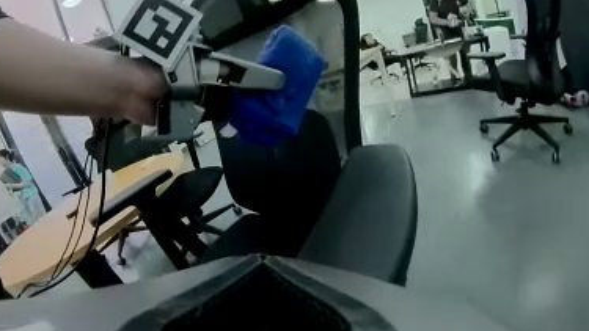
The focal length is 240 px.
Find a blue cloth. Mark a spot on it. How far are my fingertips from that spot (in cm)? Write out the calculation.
Where the fingertips would meet: pixel (251, 250), depth ≈ 10.7 cm
Blue cloth: pixel (272, 98), depth ≈ 28.9 cm
Forward = object depth − fingertip depth = 28.9 − 10.7 = 18.2 cm
Right of the fingertips ≈ 1.4 cm
Down from the fingertips ≈ -10.4 cm
Total distance = √(forward² + right² + down²) = √(18.2² + 1.4² + (-10.4)²) = 21.0 cm
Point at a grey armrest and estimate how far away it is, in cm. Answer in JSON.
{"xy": [368, 201], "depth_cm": 19.3}
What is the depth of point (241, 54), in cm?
60.9
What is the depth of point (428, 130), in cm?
179.6
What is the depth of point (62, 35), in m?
3.354
